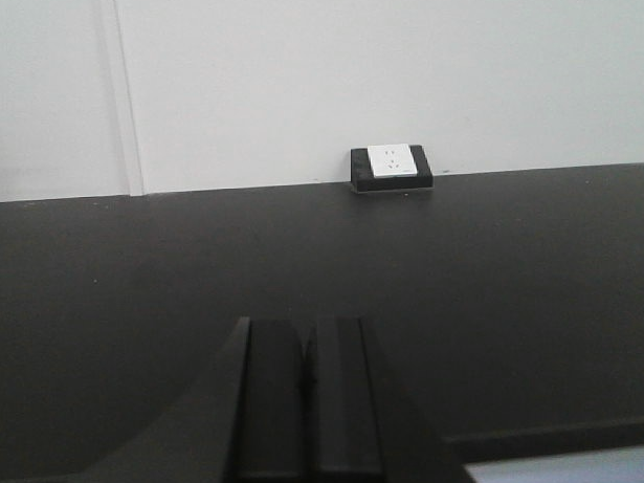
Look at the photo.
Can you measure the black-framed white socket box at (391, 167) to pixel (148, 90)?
Roughly 47.2 cm.
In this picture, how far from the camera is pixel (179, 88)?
Roughly 94.1 cm.
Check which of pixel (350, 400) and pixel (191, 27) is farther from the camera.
Pixel (191, 27).
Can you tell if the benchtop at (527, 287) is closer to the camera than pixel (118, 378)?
No.
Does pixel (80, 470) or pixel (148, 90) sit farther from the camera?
Pixel (148, 90).
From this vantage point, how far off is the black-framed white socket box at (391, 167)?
Roughly 97.3 cm.
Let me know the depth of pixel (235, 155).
Roughly 99.6 cm.
